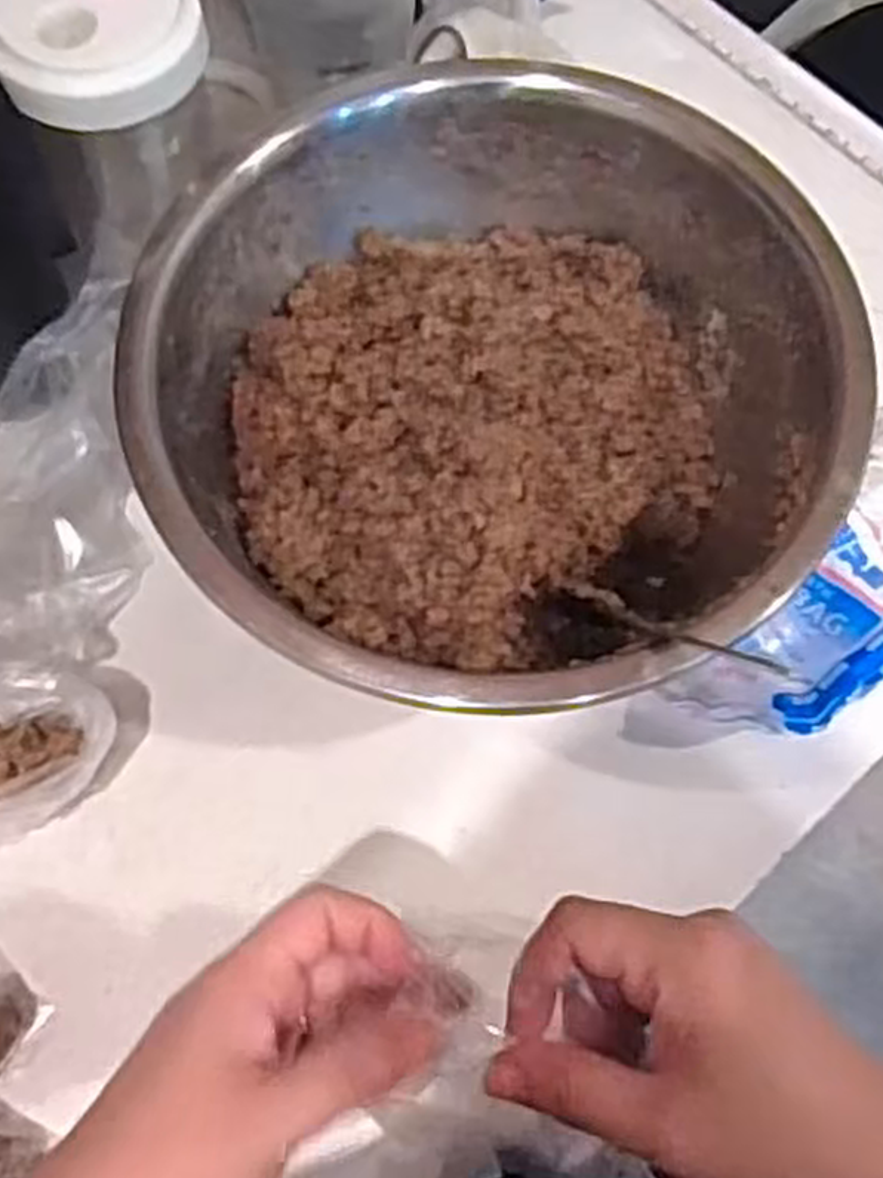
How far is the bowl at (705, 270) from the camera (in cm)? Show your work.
Edge pixels: (115, 383), (878, 383)
Real span ≈ 32.9 cm
Span in the image = 878 - 115 = 763 px
Focal length ≈ 1130 px
Distance from the camera = focal length × real span / span in the image = 1130 × 32.9 / 763 = 48.7 cm
